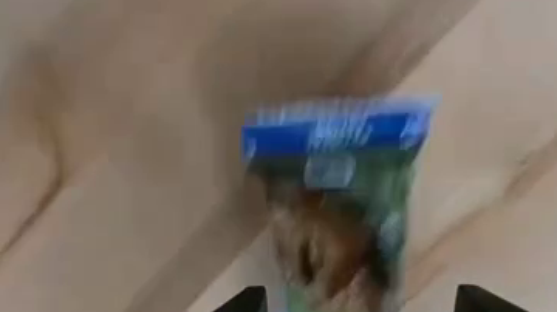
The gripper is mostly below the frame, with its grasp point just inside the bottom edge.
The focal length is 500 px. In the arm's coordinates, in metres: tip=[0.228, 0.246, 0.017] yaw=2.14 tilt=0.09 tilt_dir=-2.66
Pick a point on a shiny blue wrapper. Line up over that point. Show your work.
Shiny blue wrapper: pixel (336, 218)
Where the gripper would land: (355, 282)
Error right in the image ~ -0.004 m
Error up in the image ~ 0.016 m
Image right, in the arm's axes = (cos(yaw), sin(yaw)) = (cos(2.14), sin(2.14)) = (-0.539, 0.842)
Image up, in the arm's axes = (-sin(yaw), cos(yaw)) = (-0.842, -0.539)
Move = error right * image right + error up * image up = -0.004 * (-0.539, 0.842) + 0.016 * (-0.842, -0.539) = (-0.011, -0.012) m
Goal = tip + move = (0.228, 0.246) + (-0.011, -0.012) = (0.217, 0.234) m
Distance to move = sqrt((-0.011)**2 + (-0.012)**2) = 0.016 m
Lined up already (within 0.02 m)? 0.016 < 0.02, so yes
